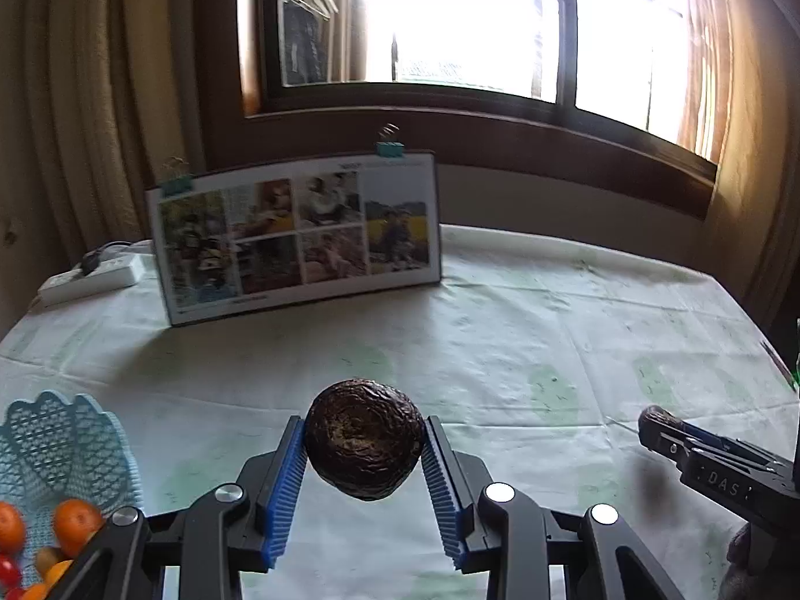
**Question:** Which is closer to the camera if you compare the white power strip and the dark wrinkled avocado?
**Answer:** The dark wrinkled avocado.

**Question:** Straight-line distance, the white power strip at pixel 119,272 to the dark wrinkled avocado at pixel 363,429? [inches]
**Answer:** 17.5 inches.

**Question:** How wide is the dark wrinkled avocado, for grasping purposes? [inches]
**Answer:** 1.5 inches.

